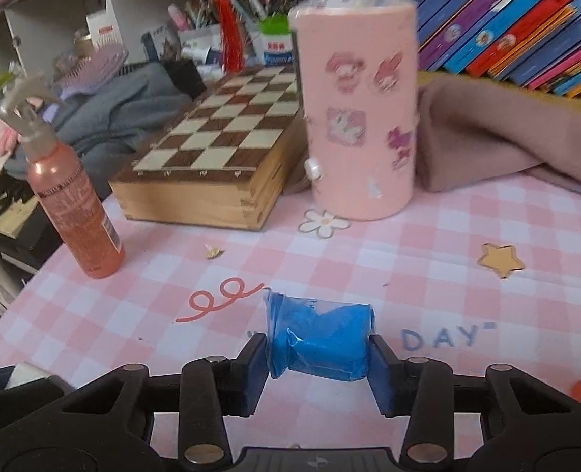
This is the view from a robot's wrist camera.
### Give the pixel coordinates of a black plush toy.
not in frame

### What's the spatial distance between the spot at (551, 383) and the spot at (453, 290), in metres? Just the number.
0.094

### Locate the tall pink cylindrical container and estimate the distance from the camera (metres).
(358, 113), 0.239 meters

### Camera-to-spot at (247, 146) range, in metres? Just the number.
0.314

